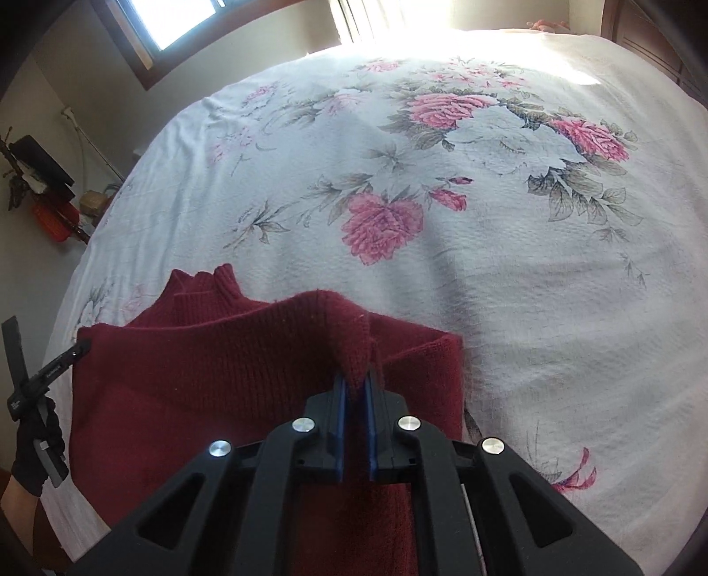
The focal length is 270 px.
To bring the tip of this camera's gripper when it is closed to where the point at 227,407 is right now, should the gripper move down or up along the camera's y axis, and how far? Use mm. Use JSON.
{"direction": "down", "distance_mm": 34}

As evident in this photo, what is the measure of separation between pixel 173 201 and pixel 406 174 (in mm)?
497

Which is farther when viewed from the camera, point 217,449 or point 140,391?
point 140,391

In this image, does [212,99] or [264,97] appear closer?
[264,97]

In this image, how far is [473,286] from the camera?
17.1 centimetres

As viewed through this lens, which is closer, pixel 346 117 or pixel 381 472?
pixel 381 472

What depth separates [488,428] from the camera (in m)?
0.132

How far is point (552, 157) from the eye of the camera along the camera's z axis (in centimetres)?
20.4

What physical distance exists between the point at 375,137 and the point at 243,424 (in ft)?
1.161

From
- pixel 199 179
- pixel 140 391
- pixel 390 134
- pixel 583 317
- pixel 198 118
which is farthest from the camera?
pixel 198 118

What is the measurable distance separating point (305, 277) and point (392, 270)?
8.0cm

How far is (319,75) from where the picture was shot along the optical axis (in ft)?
1.740

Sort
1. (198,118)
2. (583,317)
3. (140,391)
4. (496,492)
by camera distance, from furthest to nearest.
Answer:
(198,118), (140,391), (583,317), (496,492)

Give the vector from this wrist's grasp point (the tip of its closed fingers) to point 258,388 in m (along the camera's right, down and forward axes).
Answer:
(-0.060, 0.017, 0.024)

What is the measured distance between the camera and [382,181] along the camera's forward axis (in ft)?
0.881

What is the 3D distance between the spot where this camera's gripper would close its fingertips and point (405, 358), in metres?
0.027

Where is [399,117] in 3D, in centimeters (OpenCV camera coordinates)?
(6.4, -26.5, 32.2)

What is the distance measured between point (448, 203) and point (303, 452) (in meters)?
0.218

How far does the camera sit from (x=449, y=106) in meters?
0.302

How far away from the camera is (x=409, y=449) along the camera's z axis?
0.224 ft

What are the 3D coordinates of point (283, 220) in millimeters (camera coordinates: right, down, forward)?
(-83, -94, 297)

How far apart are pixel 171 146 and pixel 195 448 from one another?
0.928 metres

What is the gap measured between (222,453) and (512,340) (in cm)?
16.1

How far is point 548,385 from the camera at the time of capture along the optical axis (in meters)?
0.128

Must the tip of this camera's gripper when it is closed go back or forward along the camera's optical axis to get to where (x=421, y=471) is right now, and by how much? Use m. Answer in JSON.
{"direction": "back", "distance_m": 0.073}

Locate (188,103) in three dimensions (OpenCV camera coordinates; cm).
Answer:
(-110.2, -130.8, 117.5)

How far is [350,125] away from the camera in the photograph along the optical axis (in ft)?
1.144
